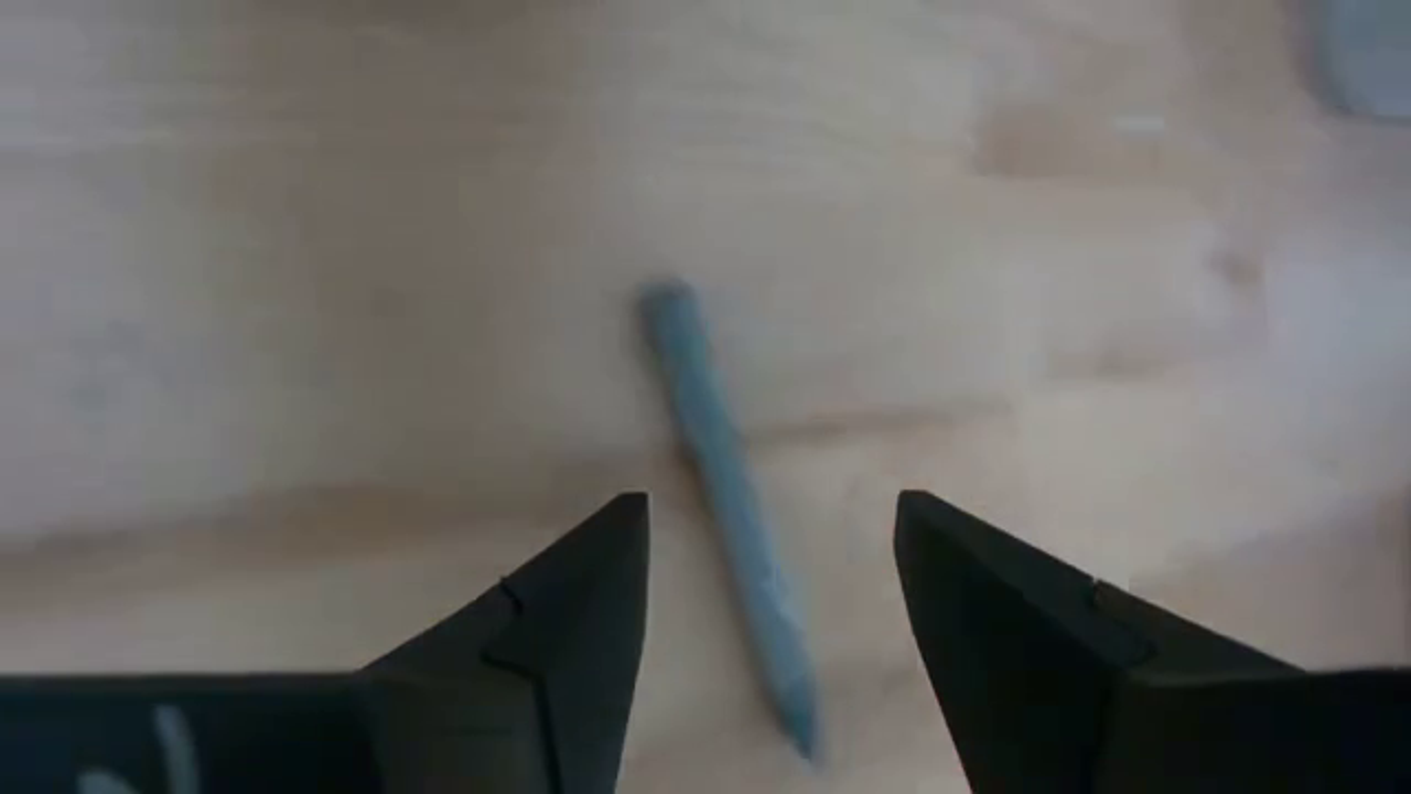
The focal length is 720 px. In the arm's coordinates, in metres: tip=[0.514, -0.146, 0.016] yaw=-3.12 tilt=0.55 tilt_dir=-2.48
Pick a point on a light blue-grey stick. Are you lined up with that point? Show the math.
Light blue-grey stick: at (669, 301)
Going straight down, the gripper lands at: (722, 509)
Gap right in the picture ≈ -0.010 m
Gap up in the picture ≈ 0.036 m
Picture right, in the arm's axes = (cos(yaw), sin(yaw)) = (cos(-3.12), sin(-3.12)) = (-1.000, -0.022)
Picture up, in the arm's axes = (-sin(yaw), cos(yaw)) = (0.022, -1.000)
Move = gap right · picture right + gap up · picture up = -0.010 · (-1.000, -0.022) + 0.036 · (0.022, -1.000) = (0.011, -0.036) m
Target = tip + move = (0.514, -0.146) + (0.011, -0.036) = (0.525, -0.182) m
Distance to move = √(0.011² + (-0.036)²) = 0.038 m
Lined up (within 0.02 m)? 0.038 ≥ 0.02, so no
